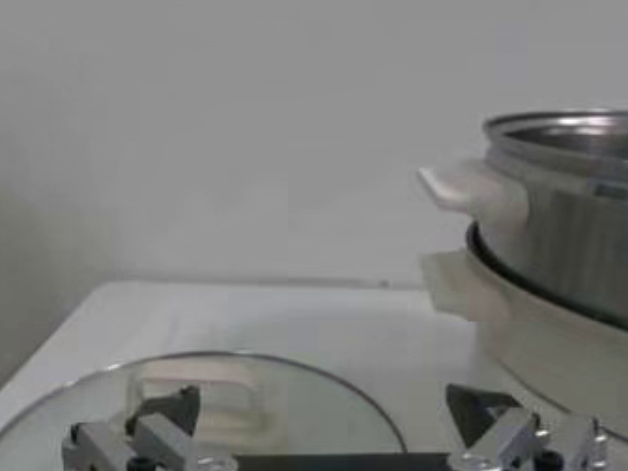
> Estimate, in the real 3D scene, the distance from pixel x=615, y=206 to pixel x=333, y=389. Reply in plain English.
The Euclidean distance from pixel x=615, y=206 to pixel x=333, y=389 measures 288 millimetres.
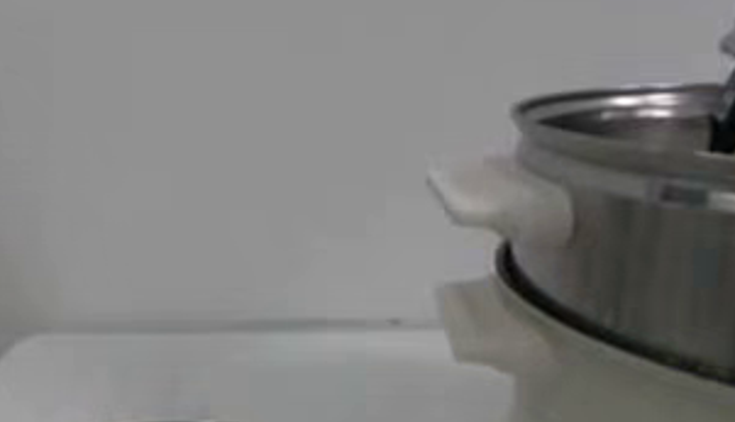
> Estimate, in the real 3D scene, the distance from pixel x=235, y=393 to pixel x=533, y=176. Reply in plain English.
The Euclidean distance from pixel x=235, y=393 to pixel x=533, y=176 measures 327 millimetres.
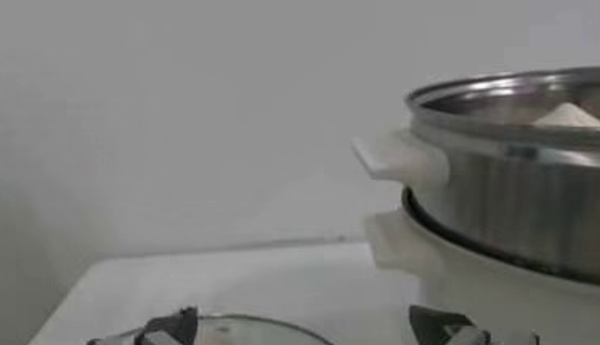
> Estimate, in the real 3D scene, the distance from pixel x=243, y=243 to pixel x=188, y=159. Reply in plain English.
The Euclidean distance from pixel x=243, y=243 to pixel x=188, y=159 measures 132 millimetres.
